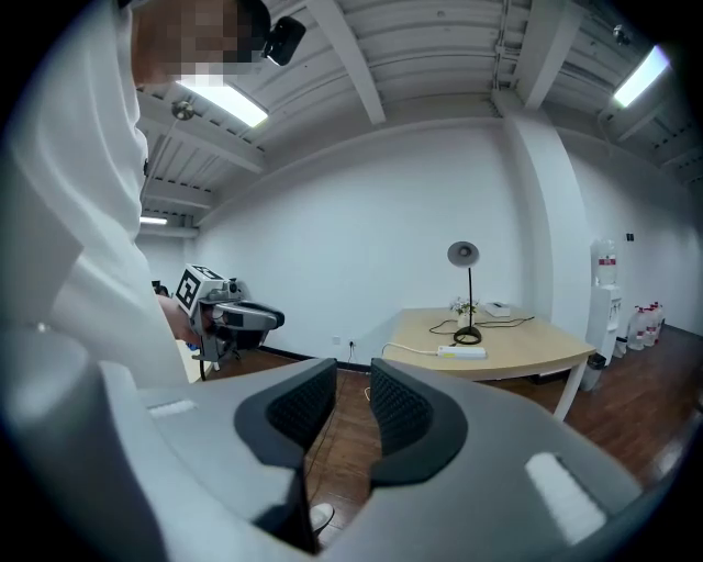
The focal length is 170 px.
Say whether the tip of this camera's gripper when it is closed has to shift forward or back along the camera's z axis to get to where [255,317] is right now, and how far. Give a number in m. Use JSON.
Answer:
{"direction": "forward", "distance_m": 0.107}

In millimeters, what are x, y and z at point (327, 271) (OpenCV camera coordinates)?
(-272, -82, 1798)

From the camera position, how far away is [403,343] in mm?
809

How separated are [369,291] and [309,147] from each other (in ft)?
6.502

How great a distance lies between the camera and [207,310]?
20.6cm

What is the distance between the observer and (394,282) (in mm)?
1529

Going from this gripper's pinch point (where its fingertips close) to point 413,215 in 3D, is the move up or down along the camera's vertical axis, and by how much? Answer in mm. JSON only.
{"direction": "up", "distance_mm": 632}

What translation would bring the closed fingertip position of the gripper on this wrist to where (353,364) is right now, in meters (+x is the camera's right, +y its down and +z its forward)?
(0.011, 0.952, 1.707)

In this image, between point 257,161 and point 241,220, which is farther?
point 241,220

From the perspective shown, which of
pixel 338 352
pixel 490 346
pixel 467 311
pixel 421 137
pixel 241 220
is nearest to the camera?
pixel 490 346

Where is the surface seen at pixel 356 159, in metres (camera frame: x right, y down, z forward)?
(0.039, -1.295, 1.572)

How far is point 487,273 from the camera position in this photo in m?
1.195

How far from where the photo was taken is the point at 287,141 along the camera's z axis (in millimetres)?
1942

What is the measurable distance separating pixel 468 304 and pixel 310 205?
182.7cm

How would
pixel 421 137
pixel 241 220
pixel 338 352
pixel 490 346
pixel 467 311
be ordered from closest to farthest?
1. pixel 490 346
2. pixel 467 311
3. pixel 421 137
4. pixel 338 352
5. pixel 241 220

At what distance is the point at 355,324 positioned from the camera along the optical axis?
1.739 m

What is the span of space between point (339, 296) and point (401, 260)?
745 millimetres

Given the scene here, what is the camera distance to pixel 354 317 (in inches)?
68.21

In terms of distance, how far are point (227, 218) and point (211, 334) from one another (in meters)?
3.365

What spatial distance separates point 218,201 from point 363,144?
319.2 cm

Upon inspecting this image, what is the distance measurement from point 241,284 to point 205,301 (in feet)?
9.145

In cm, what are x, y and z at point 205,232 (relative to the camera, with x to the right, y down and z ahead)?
(-333.8, -107.1, 297.8)

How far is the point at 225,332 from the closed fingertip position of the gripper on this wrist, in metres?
0.231

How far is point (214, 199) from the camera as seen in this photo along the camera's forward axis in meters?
2.806

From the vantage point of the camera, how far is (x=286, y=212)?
1.973 metres

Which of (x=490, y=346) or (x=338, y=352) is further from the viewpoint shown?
(x=338, y=352)

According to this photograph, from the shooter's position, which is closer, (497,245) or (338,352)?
(497,245)
